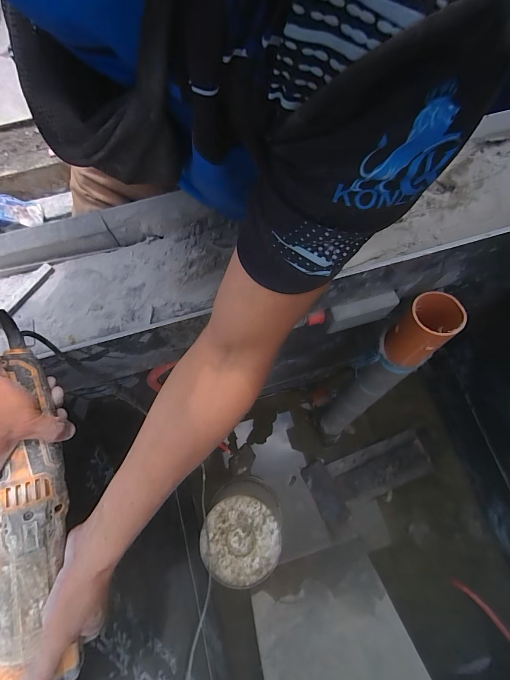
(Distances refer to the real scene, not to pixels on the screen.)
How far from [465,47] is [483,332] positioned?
3.623ft

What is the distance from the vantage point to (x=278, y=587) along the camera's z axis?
3.844 ft

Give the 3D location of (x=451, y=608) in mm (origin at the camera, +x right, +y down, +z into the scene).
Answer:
(704, 963, 1136)

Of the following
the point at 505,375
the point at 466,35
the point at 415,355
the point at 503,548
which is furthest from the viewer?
the point at 503,548

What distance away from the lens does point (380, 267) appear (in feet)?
1.446

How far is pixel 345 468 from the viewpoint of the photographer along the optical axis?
4.323 ft

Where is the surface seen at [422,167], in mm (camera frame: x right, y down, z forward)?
(90, -92, 170)

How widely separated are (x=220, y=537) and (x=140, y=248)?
929 millimetres

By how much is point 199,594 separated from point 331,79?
1352 mm

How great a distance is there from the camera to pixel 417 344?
0.543 m

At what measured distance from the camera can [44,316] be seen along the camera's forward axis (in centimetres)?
48.4

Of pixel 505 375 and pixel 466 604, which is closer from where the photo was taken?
pixel 505 375

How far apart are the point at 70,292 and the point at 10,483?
294mm

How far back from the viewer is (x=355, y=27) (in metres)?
0.128

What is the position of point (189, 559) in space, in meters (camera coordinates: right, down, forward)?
(-0.226, 0.758, 1.095)

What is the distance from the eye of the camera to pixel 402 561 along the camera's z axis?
1.226 metres

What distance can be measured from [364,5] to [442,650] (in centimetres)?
165.4

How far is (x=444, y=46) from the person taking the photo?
121 mm

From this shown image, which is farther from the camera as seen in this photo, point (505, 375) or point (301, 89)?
point (505, 375)

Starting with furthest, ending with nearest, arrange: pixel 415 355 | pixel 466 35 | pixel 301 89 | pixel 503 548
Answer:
pixel 503 548
pixel 415 355
pixel 301 89
pixel 466 35

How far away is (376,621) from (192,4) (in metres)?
1.391

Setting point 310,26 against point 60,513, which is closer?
point 310,26

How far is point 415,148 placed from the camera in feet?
0.523
